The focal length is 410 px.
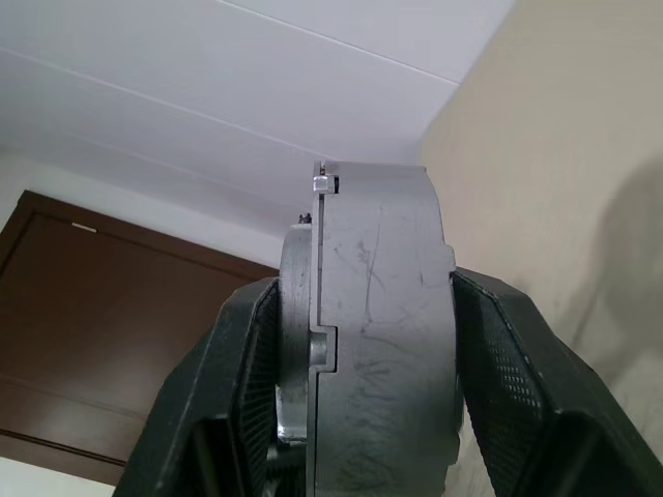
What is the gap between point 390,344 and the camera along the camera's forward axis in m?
0.08

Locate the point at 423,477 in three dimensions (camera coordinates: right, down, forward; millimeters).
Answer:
(19, 45, 79)

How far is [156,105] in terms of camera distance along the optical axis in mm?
942

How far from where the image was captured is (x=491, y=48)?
601 millimetres

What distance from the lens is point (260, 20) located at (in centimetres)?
69.3

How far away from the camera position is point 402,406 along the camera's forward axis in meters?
0.08

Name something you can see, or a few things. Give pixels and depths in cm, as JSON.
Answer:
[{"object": "round grey metal lid", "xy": [298, 343], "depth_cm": 8.6}]

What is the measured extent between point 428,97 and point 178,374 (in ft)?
2.56

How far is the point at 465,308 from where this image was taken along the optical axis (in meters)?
0.08

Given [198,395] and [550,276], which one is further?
[550,276]

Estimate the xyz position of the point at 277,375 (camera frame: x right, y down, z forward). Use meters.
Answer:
(-0.010, 0.027, 0.086)

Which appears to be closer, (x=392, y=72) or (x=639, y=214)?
(x=639, y=214)

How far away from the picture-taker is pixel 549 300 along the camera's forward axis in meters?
0.28

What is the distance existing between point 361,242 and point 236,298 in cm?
2.8

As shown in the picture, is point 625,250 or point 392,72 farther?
point 392,72

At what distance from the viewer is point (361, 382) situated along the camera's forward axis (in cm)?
7.7

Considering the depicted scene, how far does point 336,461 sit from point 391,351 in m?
0.02

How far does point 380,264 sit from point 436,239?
0.58 inches
